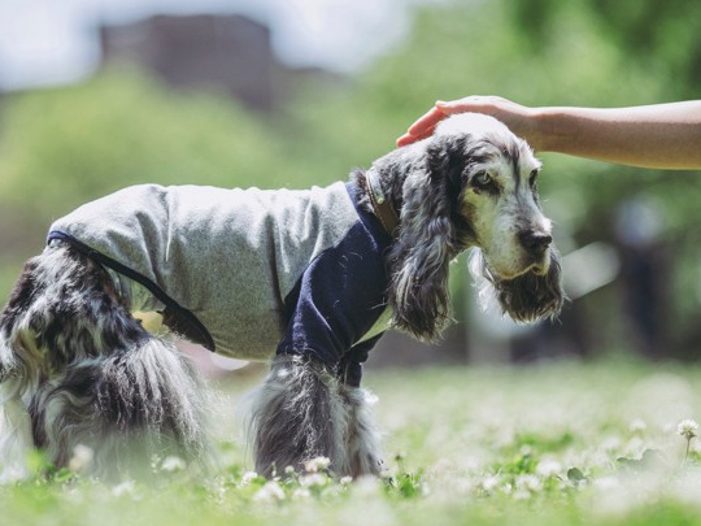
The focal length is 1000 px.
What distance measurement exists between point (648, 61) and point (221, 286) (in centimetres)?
1297

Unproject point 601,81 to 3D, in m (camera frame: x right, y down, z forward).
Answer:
(4.36, -3.15, 17.25)

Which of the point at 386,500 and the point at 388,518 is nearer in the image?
the point at 388,518

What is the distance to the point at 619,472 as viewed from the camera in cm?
342

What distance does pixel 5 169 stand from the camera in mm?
35529

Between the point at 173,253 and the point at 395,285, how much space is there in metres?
0.87

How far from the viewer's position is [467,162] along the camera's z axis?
4.03 metres

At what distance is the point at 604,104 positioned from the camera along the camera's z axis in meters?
17.2

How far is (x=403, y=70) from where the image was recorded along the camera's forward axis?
2506cm

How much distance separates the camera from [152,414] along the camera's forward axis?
355 cm

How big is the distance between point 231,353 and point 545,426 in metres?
2.63

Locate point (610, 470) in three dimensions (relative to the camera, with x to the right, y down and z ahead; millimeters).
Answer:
(928, 740, 3536)

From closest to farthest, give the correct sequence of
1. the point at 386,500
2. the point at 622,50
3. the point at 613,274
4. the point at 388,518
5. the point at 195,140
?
1. the point at 388,518
2. the point at 386,500
3. the point at 622,50
4. the point at 613,274
5. the point at 195,140

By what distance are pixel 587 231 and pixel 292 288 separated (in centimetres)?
2004

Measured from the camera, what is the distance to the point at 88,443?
350 centimetres

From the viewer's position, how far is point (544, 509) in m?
2.76

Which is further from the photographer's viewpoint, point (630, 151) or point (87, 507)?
point (630, 151)

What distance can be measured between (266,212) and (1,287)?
24871 millimetres

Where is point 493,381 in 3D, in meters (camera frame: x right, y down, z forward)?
(1.84, 1.52, 12.76)

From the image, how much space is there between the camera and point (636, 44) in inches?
601

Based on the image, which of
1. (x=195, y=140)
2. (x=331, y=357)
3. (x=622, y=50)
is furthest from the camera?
(x=195, y=140)

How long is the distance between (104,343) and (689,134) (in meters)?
2.61

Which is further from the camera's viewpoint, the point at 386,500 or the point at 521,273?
the point at 521,273
